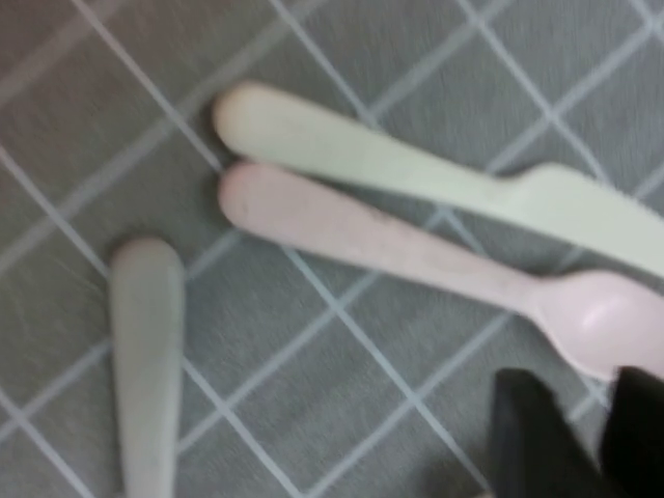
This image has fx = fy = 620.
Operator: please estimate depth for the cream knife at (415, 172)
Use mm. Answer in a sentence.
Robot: The cream knife at (415, 172) has a depth from the camera of 216 millimetres.
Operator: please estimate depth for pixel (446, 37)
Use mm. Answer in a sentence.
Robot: Pixel (446, 37) has a depth from the camera of 225 millimetres.
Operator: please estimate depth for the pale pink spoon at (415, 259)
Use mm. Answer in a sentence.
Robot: The pale pink spoon at (415, 259) has a depth from the camera of 216 millimetres.
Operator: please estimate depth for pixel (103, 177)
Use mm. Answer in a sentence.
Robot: Pixel (103, 177) has a depth from the camera of 215 millimetres.
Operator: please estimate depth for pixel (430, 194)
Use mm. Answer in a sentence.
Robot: Pixel (430, 194) has a depth from the camera of 217 millimetres.
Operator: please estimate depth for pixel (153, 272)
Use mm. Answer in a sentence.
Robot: Pixel (153, 272) has a depth from the camera of 215 millimetres.
